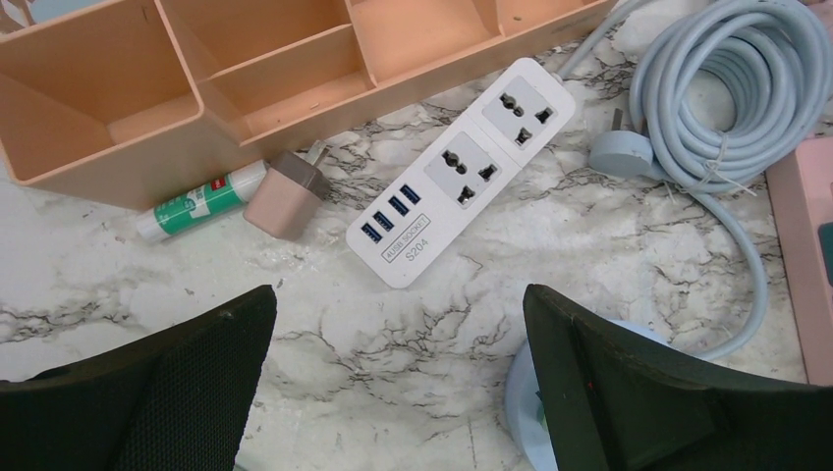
> Which would be the incorrect pick if the instruction was 'take the one on the left in this view', the pink power strip @ (800, 177) or the white power strip @ (420, 213)?
The pink power strip.
> Which of the two gets the larger horizontal pixel coordinate, the white power strip @ (420, 213) or the pink power strip @ (800, 177)?
The pink power strip.
